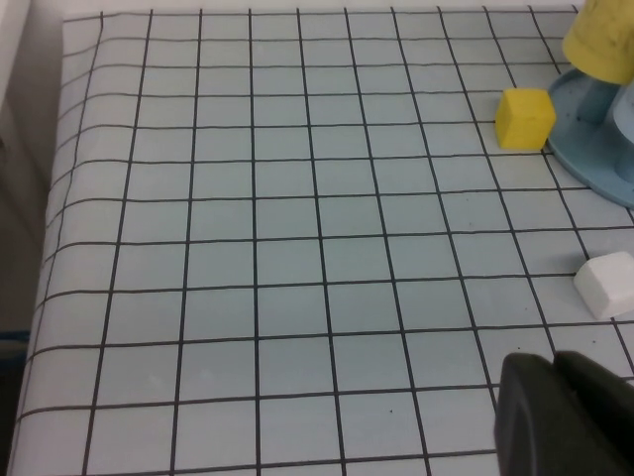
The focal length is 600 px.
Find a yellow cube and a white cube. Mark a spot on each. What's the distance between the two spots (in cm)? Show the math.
Yellow cube: pixel (523, 117), depth ≈ 53.0 cm
White cube: pixel (606, 286), depth ≈ 43.5 cm
Difference across the image ≈ 14.3 cm
Depth difference = 53.0 - 43.5 = 9.5 cm
Distance = √(difference across the image² + depth difference²) = √(14.3² + 9.5²) = 17.2 cm
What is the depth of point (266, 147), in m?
0.549
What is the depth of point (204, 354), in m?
0.418
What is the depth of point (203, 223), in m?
0.490
